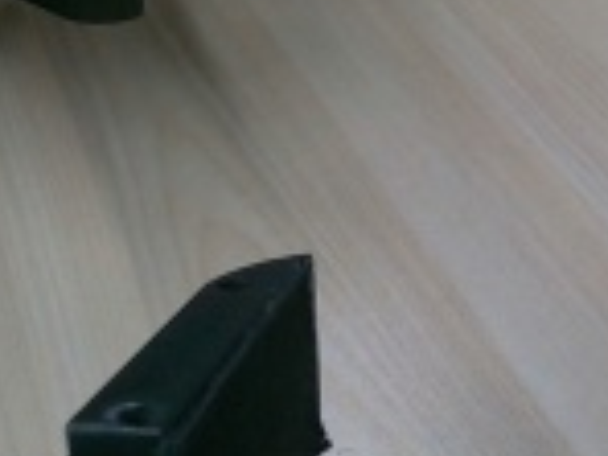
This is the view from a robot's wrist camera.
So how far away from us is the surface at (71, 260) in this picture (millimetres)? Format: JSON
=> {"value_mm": 229}
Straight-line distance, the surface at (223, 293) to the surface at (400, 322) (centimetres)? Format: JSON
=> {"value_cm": 9.2}
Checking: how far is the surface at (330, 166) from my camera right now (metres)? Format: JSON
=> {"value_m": 0.214}
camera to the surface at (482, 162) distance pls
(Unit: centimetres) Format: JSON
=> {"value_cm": 19.6}
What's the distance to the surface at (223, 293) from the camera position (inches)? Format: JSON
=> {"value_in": 3.7}
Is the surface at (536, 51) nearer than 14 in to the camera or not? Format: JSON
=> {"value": true}
